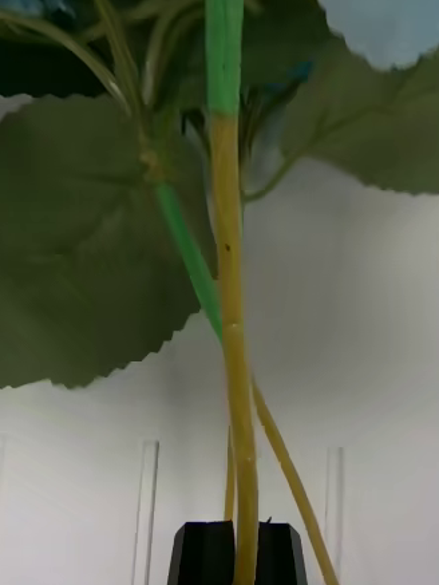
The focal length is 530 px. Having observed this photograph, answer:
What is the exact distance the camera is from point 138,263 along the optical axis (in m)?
0.176

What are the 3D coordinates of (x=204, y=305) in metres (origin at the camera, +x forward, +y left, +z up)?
(0.175, 0.005, -0.004)

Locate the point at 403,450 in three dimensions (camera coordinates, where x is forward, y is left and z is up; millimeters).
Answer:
(177, -62, -54)

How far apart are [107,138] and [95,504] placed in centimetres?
11.9

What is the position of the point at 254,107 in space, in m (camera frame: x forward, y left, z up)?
(0.175, -0.012, 0.063)

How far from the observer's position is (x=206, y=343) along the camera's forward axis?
6.99 inches

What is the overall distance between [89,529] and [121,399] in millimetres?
41

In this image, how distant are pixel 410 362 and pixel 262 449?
5.9 centimetres

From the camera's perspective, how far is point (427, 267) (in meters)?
0.186

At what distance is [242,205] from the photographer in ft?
0.602

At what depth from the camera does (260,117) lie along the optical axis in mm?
178

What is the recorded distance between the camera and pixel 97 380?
0.570 ft

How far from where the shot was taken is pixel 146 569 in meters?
0.167

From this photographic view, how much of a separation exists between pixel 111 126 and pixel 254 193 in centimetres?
5.3

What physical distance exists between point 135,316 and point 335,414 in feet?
0.244

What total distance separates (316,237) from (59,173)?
0.298 feet

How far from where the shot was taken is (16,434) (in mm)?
170

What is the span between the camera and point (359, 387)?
17.9 cm
